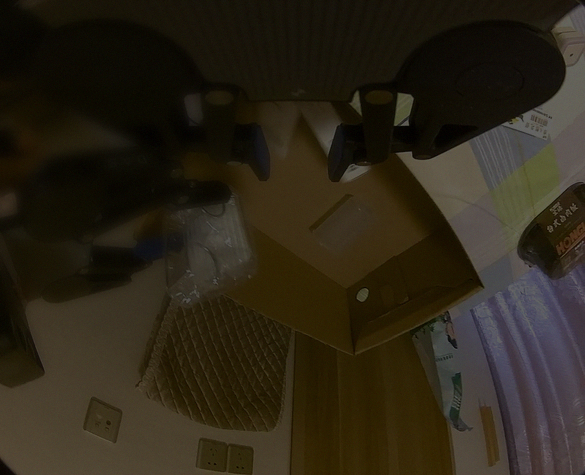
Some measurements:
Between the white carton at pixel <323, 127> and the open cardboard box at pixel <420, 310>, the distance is 256 millimetres.
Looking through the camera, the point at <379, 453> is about 480 millimetres away.
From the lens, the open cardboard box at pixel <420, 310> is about 324 millimetres away.
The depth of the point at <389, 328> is 346 millimetres.
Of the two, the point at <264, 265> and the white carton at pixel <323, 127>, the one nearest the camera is the white carton at pixel <323, 127>.
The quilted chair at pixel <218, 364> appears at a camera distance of 643 millimetres.
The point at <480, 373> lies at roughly 790 millimetres from the camera.
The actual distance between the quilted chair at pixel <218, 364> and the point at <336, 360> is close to 352 millimetres.
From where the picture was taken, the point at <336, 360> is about 772 millimetres away.
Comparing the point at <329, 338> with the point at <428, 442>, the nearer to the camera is the point at <329, 338>.
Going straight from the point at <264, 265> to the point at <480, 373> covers 993 millimetres.
